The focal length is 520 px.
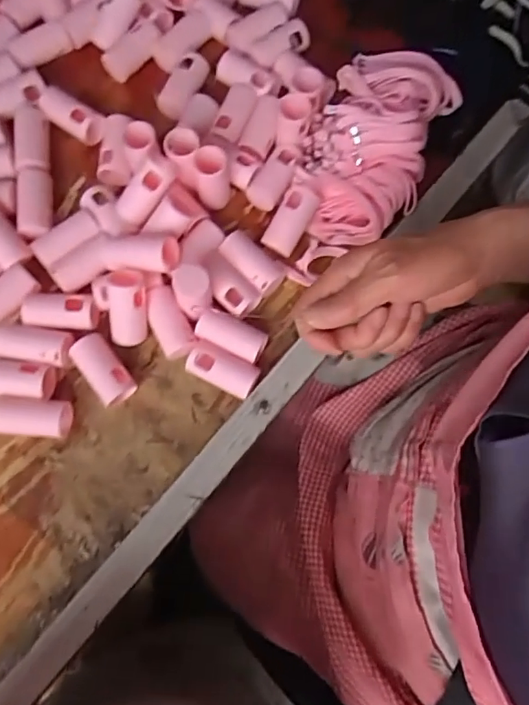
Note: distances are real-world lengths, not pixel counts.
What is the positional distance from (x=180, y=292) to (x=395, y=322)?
0.190 meters

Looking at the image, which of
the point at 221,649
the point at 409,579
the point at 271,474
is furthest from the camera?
the point at 221,649

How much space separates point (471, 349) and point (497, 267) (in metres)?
0.157

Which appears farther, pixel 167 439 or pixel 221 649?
pixel 221 649

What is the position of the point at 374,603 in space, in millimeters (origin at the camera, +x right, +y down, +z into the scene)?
(88, 201, 414)

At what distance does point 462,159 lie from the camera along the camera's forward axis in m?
0.507

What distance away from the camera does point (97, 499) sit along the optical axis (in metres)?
0.448

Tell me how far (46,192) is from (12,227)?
0.045m

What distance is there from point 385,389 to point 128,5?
0.472m

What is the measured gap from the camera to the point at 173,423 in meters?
0.471

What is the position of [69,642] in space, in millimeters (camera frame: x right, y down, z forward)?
(-150, 222, 397)

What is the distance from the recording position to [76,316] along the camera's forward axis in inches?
18.23

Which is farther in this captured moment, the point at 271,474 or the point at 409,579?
the point at 271,474

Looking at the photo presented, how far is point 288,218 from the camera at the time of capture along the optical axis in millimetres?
484

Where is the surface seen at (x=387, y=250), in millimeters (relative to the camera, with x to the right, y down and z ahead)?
(75, -62, 316)

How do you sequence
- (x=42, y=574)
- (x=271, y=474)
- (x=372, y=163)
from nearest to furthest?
(x=42, y=574)
(x=372, y=163)
(x=271, y=474)

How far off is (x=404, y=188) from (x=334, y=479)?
0.282m

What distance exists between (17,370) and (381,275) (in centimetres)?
32.0

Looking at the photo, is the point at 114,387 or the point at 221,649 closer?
the point at 114,387

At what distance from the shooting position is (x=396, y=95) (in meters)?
0.491

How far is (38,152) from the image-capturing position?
0.510 m

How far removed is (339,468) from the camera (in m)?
0.508

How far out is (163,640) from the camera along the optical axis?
29.05 inches
